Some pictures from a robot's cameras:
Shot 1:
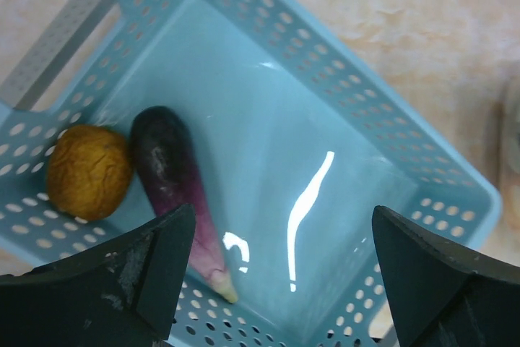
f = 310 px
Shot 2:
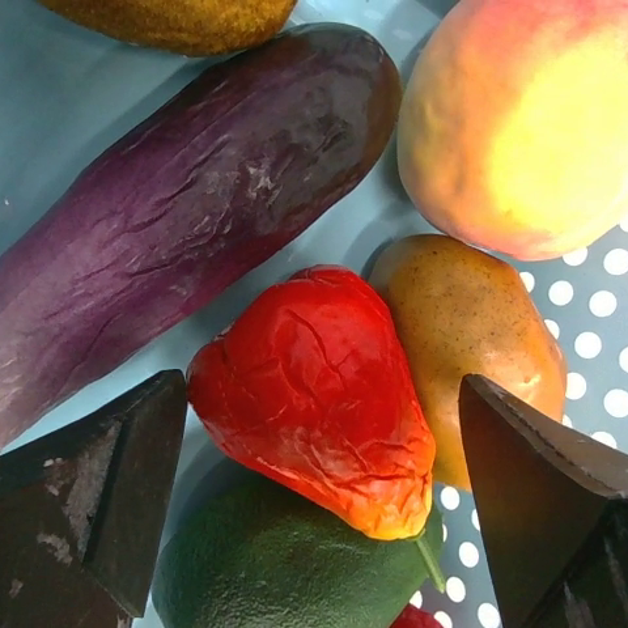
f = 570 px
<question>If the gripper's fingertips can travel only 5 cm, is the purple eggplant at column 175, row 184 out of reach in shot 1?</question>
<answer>Yes.</answer>
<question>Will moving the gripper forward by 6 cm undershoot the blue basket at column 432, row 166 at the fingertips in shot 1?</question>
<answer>Yes.</answer>
